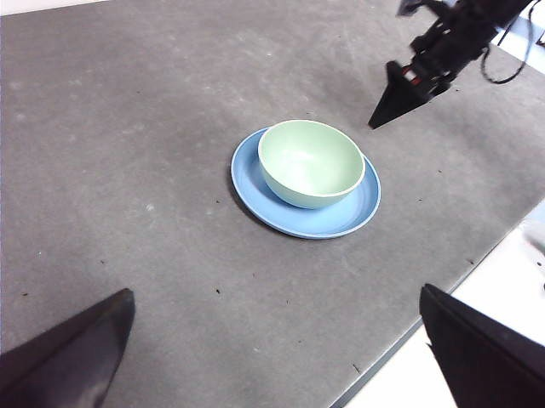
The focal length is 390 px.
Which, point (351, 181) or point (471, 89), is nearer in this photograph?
point (351, 181)

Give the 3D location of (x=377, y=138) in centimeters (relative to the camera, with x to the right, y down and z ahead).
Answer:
(15.9, -10.6, 62.4)

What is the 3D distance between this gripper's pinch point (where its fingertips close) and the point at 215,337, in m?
0.280

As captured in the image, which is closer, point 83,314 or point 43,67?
point 83,314

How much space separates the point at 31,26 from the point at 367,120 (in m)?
0.587

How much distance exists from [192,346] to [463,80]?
734 mm

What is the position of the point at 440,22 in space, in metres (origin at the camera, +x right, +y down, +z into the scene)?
(0.203, -0.229, 0.488)

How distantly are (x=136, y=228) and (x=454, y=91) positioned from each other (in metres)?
0.644

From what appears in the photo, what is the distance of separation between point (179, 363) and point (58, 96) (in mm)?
422

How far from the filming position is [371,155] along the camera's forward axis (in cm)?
59.6

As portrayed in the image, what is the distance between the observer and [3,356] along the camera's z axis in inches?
3.31

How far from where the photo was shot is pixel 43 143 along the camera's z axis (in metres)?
0.493

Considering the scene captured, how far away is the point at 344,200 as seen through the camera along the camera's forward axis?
513mm

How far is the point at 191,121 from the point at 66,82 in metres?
0.194

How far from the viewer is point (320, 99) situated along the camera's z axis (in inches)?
26.20

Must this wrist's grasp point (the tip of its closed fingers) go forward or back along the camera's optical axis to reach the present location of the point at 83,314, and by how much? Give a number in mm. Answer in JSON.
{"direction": "back", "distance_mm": 20}

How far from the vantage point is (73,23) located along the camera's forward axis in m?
0.675

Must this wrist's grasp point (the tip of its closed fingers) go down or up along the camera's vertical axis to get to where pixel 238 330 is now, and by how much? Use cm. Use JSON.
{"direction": "down", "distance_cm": 9.6}

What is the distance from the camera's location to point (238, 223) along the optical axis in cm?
46.6

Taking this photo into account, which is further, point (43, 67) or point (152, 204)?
point (43, 67)

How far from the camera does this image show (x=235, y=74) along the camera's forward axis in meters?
0.667

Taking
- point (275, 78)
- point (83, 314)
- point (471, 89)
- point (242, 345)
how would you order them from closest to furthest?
1. point (83, 314)
2. point (242, 345)
3. point (275, 78)
4. point (471, 89)

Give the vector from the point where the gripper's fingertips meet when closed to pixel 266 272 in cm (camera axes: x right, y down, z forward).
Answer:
(-1.5, 4.7, 30.8)

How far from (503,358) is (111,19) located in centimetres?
80.6

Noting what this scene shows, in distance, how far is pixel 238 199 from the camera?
1.610ft

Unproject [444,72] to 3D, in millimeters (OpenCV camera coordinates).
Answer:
(218, -173, 510)

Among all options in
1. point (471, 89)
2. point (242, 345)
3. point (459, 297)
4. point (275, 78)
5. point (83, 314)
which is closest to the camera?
point (83, 314)
